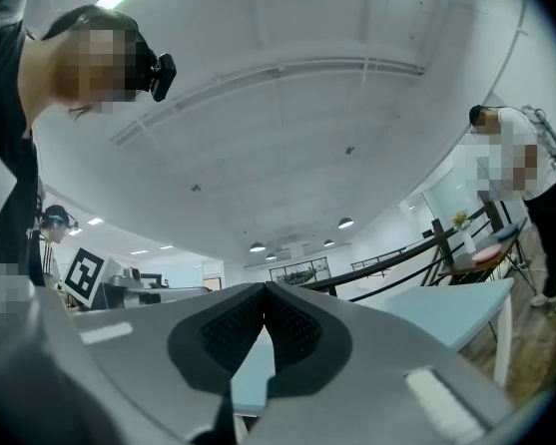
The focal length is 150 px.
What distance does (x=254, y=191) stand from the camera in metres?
4.237

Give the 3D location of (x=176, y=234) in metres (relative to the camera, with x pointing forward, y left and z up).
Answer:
(3.236, 2.472, -0.343)

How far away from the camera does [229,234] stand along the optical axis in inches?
224.11

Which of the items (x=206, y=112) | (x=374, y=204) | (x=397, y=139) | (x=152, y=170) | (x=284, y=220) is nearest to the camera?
(x=206, y=112)

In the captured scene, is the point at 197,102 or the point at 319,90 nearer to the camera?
the point at 197,102

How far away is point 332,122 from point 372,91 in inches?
40.31

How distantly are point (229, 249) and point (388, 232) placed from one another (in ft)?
19.220

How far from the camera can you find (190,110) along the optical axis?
1.652 meters

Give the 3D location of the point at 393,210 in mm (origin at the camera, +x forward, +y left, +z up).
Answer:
(4200, -3660, 331)

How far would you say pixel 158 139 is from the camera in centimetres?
202.3

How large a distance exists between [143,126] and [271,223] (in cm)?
531.9

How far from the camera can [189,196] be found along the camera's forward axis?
11.571ft

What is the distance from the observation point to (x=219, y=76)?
133.2 centimetres

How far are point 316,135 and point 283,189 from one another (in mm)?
1890

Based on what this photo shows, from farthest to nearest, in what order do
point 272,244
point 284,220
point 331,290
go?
point 272,244 > point 284,220 > point 331,290

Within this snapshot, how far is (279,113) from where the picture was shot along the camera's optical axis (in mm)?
2328

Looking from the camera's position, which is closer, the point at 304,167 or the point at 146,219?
the point at 146,219

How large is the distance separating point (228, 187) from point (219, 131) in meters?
1.654

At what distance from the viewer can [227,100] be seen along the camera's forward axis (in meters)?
1.869

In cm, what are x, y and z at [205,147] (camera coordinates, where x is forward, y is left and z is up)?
(257.8, 143.5, 148.9)

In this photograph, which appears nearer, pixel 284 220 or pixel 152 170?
pixel 152 170

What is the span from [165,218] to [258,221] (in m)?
3.469

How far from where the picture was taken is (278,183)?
413.8 cm
